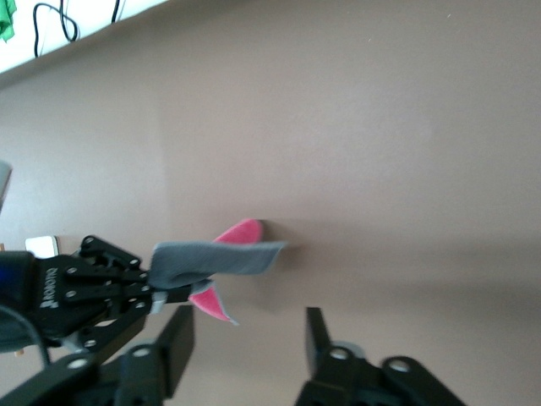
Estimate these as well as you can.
To be level with the towel at (221, 262), the gripper must still advance 136 millimetres.
The lateral correction needed for the towel at (221, 262) is to the left.
